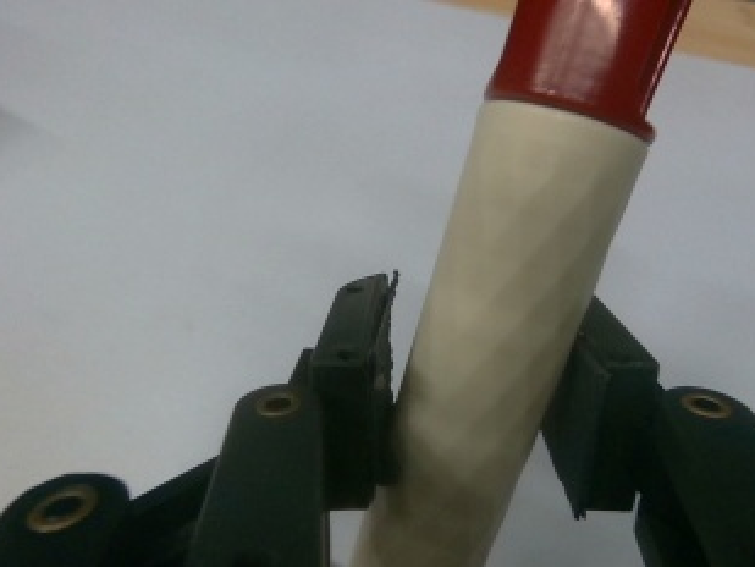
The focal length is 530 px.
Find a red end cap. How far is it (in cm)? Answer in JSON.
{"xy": [585, 54], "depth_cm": 6.5}
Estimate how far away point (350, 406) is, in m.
0.076
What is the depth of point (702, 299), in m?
0.203
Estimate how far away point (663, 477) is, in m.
0.066
